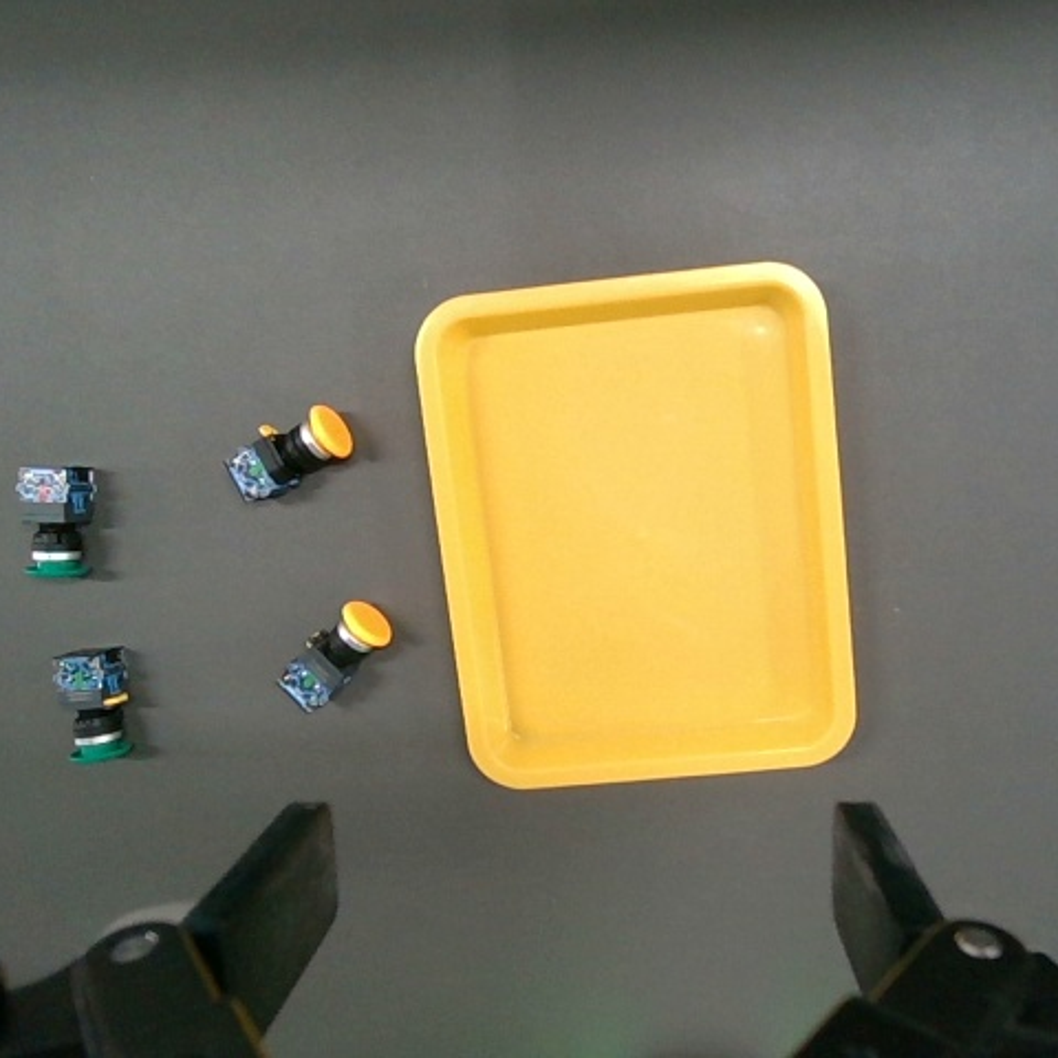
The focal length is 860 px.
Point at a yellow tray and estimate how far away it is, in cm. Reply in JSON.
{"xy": [640, 530], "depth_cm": 58.8}
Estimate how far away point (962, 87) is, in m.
0.54
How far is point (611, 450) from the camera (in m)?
0.58
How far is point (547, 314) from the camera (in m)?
0.55
